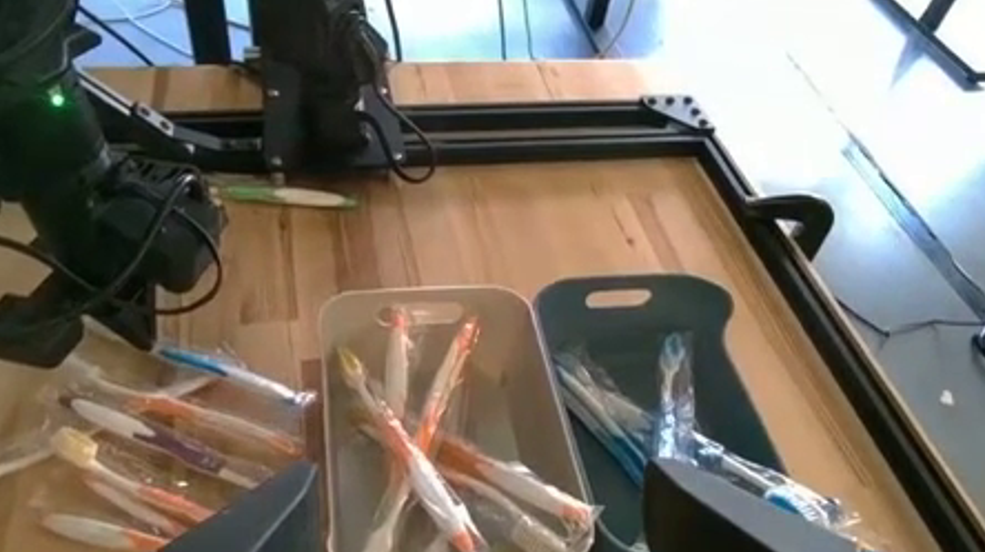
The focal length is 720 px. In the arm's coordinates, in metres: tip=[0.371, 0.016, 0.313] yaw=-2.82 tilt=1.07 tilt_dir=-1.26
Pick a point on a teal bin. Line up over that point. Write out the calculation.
Teal bin: at (677, 318)
Spot straight below the gripper: below the picture
Error right in the picture ~ 0.172 m
Error up in the picture ~ 0.296 m
Picture right, in the arm's axes = (cos(yaw), sin(yaw)) = (cos(-2.82), sin(-2.82)) = (-0.949, -0.316)
Picture up, in the arm's axes = (-sin(yaw), cos(yaw)) = (0.316, -0.949)
Move = error right * picture right + error up * picture up = 0.172 * (-0.949, -0.316) + 0.296 * (0.316, -0.949) = (-0.070, -0.335) m
Goal = tip + move = (0.371, 0.016) + (-0.070, -0.335) = (0.301, -0.319) m
Length of the move = sqrt((-0.070)**2 + (-0.335)**2) = 0.342 m
Lined up already (within 0.02 m)? 0.342 >= 0.02, so no
